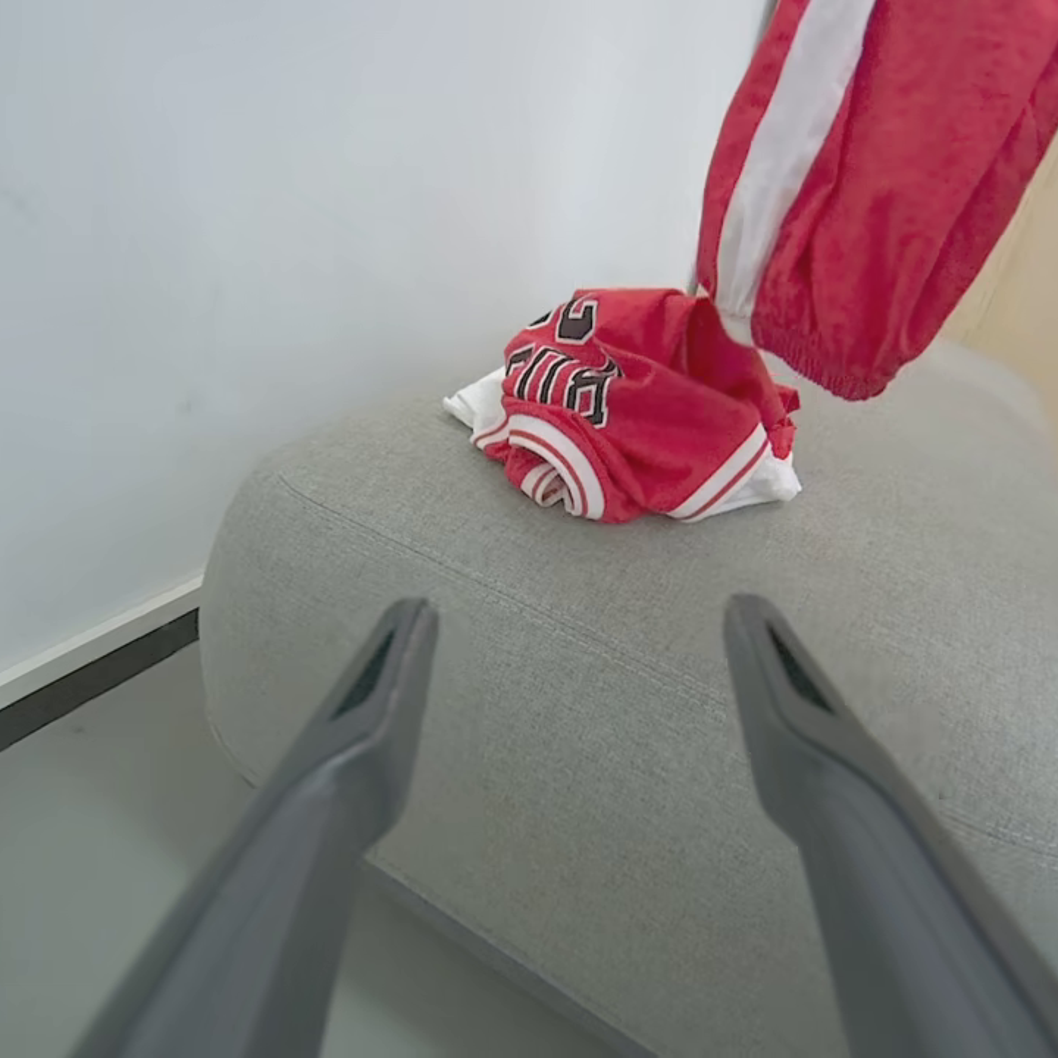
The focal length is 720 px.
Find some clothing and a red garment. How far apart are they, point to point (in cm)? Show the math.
Clothing: at (631, 409), depth ≈ 38.0 cm
Red garment: at (905, 93), depth ≈ 24.6 cm
Gap in the image plane ≈ 12.0 cm
Depth gap = 38.0 - 24.6 = 13.4 cm
Distance = sqrt(gap in the image plane^2 + depth gap^2) = sqrt(12.0^2 + 13.4^2) = 18.0 cm
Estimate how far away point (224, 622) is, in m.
0.443
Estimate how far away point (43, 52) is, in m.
0.416
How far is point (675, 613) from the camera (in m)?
0.362
